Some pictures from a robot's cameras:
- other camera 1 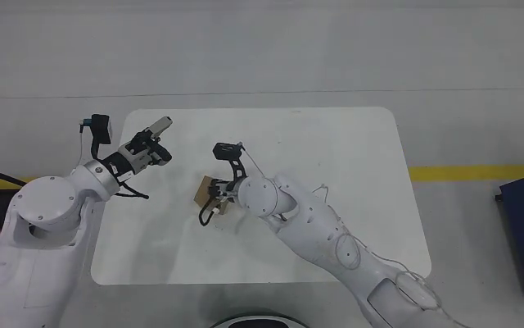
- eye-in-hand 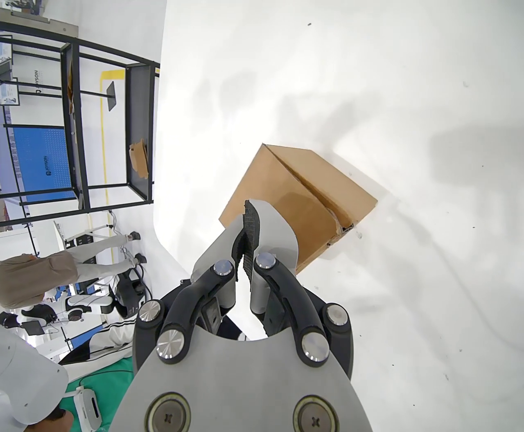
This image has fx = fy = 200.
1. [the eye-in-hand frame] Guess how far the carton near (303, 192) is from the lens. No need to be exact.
0.12 metres
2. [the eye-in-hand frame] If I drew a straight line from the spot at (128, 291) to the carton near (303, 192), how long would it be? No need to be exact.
2.48 metres
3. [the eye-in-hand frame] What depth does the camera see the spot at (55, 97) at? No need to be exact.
2.41 metres
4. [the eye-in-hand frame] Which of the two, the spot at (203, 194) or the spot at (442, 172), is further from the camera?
the spot at (203, 194)
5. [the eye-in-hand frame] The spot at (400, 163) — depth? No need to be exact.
0.15 metres
